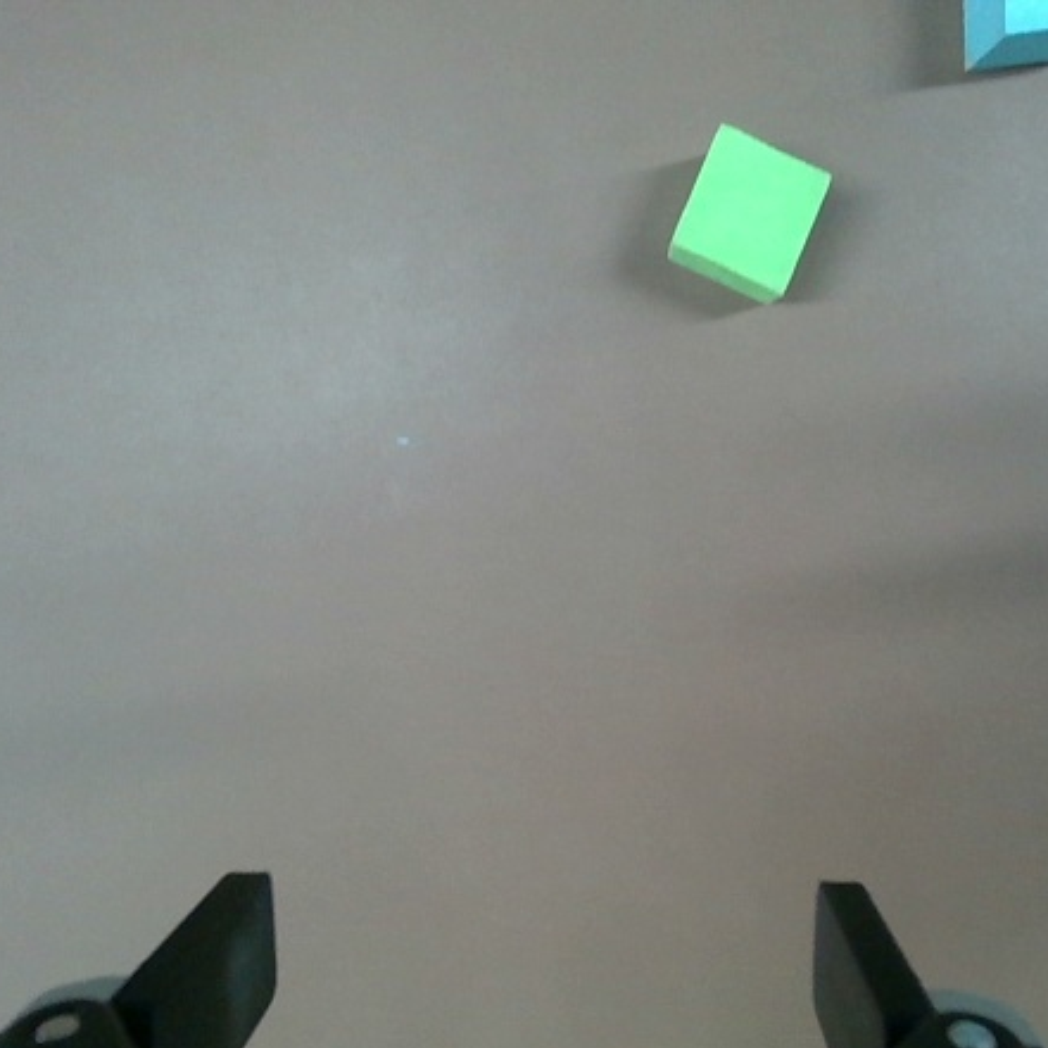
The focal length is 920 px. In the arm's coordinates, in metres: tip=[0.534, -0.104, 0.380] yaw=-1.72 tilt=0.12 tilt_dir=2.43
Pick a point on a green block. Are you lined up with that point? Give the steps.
Green block: at (752, 207)
Spot straight below the gripper: (627, 563)
Error right in the picture ≈ 0.065 m
Error up in the picture ≈ 0.185 m
Picture right, in the arm's axes = (cos(yaw), sin(yaw)) = (cos(-1.72), sin(-1.72)) = (-0.149, -0.989)
Picture up, in the arm's axes = (-sin(yaw), cos(yaw)) = (0.989, -0.149)
Move = error right · picture right + error up · picture up = 0.065 · (-0.149, -0.989) + 0.185 · (0.989, -0.149) = (0.173, -0.092) m
New position = tip + move = (0.534, -0.104) + (0.173, -0.092) = (0.707, -0.196) m
Length of the move = √(0.173² + (-0.092)²) = 0.196 m
Lined up (within 0.02 m)? 0.196 ≥ 0.02, so no
